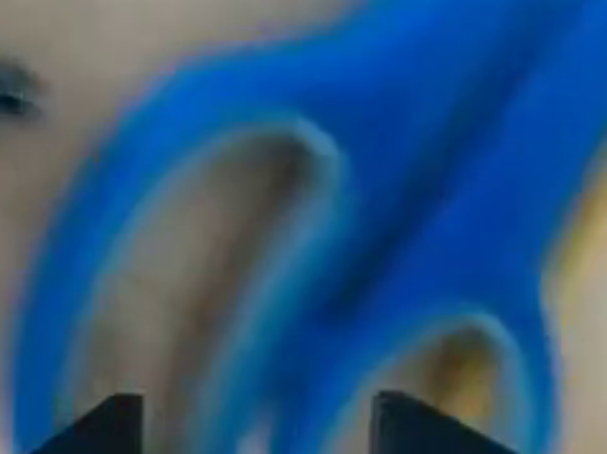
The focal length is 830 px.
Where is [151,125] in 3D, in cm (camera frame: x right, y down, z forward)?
(-2.0, -1.3, 10.7)

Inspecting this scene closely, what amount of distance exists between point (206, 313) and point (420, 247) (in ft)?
0.11

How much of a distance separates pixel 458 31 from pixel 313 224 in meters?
0.03

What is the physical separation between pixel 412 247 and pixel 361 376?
0.068 ft

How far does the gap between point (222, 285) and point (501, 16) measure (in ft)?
0.17

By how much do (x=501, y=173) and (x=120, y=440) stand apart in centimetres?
6.8

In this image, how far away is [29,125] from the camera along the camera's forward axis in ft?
0.34

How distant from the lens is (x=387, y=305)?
124mm

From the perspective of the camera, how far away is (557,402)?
0.14 meters

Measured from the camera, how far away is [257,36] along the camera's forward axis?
0.353 ft

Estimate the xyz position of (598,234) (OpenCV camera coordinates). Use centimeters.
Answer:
(4.5, 0.2, 13.6)

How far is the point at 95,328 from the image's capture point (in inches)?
4.59

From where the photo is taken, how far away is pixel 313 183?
4.61 inches

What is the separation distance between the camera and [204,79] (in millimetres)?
107

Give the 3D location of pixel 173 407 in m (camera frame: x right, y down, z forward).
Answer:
(-0.020, 0.028, 0.126)

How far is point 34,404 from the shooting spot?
114 mm

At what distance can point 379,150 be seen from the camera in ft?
0.38

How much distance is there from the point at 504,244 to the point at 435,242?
0.037 feet
